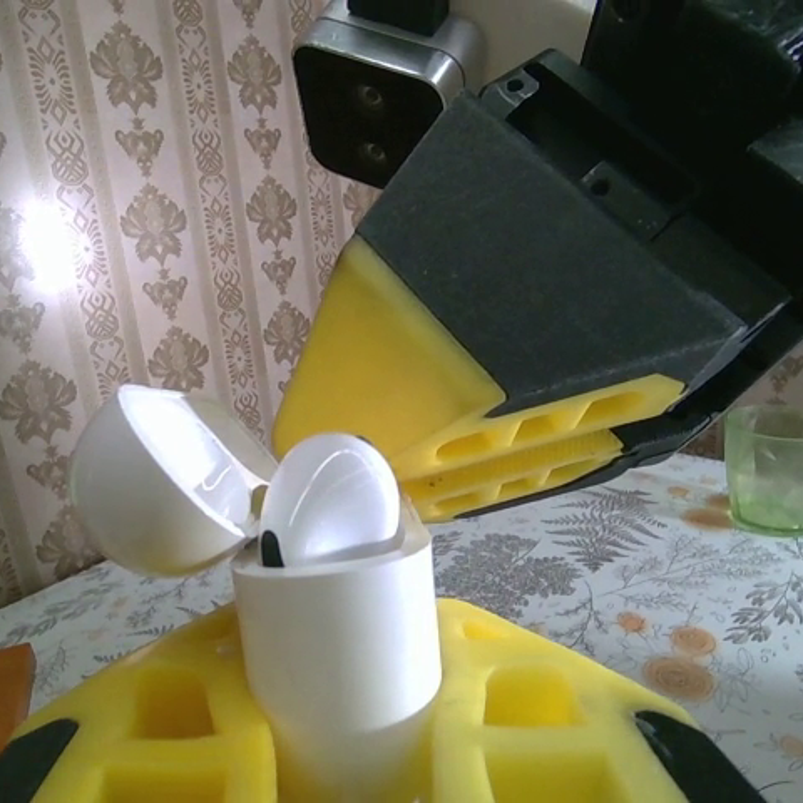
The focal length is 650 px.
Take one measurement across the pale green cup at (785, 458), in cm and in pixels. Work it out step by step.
Actual size ≈ 11.1 cm
Opposite edges: (785, 407), (785, 534)
Size in pixels = 534 − 407 = 127 px
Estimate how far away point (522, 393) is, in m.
0.085
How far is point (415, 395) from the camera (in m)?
0.091
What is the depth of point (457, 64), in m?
0.145
